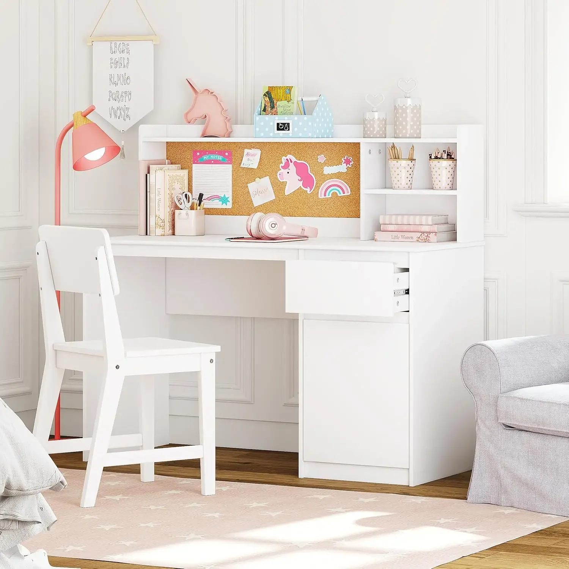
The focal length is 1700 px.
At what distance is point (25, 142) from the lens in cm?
695

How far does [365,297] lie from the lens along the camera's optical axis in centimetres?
535

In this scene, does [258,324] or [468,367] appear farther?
[258,324]

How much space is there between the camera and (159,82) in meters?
6.77

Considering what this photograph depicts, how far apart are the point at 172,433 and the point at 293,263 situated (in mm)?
1563

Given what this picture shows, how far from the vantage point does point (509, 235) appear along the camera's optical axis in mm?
6049

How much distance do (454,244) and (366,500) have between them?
1050 mm

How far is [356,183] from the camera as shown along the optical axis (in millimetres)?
6302

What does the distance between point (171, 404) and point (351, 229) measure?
44.0 inches

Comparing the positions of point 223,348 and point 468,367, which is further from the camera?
point 223,348

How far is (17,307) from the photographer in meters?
6.89

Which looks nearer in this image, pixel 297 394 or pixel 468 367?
pixel 468 367

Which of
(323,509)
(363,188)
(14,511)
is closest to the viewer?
(14,511)

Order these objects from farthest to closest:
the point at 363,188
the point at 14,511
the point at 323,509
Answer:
the point at 363,188, the point at 323,509, the point at 14,511

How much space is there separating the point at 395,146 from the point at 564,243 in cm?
70

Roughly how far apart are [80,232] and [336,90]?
5.12ft

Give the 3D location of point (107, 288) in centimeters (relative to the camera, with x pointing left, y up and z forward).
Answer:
(53, -1, 510)

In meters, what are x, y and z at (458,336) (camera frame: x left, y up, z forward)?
(-0.60, -0.18, 5.86)

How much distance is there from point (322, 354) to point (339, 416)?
0.21 m

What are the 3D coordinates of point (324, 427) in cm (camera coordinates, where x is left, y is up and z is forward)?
(-14, -48, 574)

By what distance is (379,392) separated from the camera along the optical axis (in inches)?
221

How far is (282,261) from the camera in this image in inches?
257

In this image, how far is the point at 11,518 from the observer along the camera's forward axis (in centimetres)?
367
